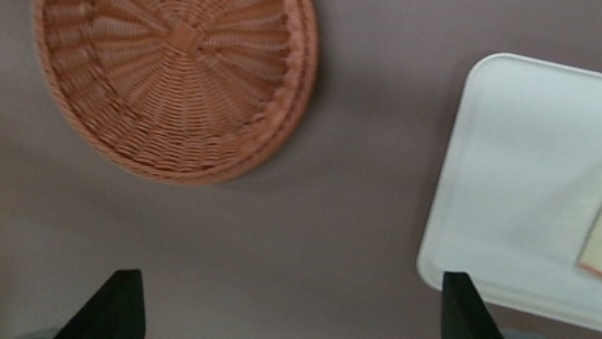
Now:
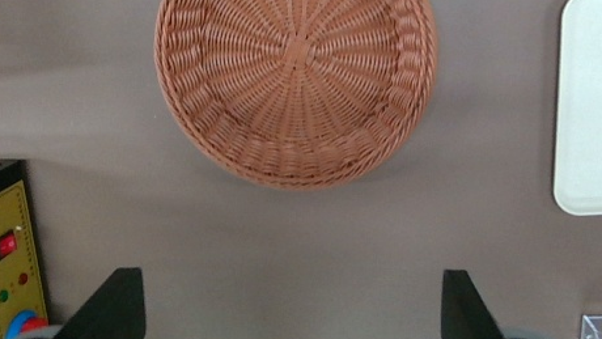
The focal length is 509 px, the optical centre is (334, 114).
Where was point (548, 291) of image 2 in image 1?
out of view
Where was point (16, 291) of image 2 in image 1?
out of view
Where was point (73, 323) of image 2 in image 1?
on the gripper
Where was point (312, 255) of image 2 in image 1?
[164, 247]
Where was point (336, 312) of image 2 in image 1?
[178, 310]
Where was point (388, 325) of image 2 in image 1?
[225, 338]
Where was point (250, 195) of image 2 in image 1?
[116, 169]
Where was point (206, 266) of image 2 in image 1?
[61, 226]
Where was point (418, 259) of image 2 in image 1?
[268, 283]
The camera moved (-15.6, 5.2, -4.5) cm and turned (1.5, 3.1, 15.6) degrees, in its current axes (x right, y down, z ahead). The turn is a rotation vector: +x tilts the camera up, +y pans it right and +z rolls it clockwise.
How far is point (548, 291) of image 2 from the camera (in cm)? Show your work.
In image 1: out of view, so can't triangulate
Depth by eye ~ 63.8 cm
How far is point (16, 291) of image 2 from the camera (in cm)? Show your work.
In image 1: out of view, so can't triangulate
Depth by eye ~ 59.6 cm
